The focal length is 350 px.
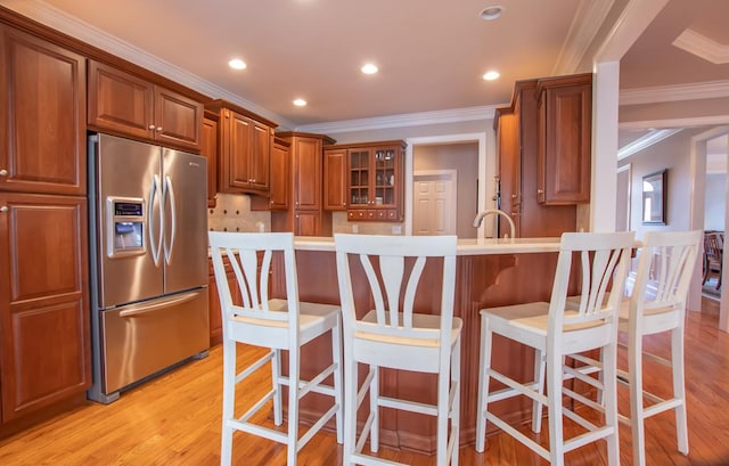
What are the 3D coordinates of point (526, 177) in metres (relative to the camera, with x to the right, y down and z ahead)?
(1.36, -0.47, 2.90)

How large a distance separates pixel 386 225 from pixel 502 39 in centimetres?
270

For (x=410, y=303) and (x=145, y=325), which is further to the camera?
(x=145, y=325)

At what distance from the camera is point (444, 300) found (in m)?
1.21

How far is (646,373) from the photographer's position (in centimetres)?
260

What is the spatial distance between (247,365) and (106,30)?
2795 millimetres

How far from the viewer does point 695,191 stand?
4.38 meters

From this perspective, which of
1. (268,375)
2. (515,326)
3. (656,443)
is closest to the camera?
(515,326)

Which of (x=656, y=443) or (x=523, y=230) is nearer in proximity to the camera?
(x=656, y=443)

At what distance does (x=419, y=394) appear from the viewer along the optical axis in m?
1.74

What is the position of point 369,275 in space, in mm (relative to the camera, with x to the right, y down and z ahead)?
(18, 150, 1236)

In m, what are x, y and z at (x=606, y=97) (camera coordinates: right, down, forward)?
(1.60, -0.90, 2.29)

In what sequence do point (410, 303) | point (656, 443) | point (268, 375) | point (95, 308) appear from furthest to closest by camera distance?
point (268, 375) > point (95, 308) > point (656, 443) > point (410, 303)

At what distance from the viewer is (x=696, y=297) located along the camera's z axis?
436cm

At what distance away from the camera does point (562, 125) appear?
2490mm

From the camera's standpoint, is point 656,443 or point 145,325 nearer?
point 656,443

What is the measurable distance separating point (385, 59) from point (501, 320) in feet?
8.08

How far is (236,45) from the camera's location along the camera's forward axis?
2.81 metres

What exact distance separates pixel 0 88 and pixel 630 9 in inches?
128

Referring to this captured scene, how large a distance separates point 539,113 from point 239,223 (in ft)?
10.8

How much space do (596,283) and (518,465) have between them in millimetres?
946

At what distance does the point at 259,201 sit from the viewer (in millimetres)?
4277

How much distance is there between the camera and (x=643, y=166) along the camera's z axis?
5.76 m
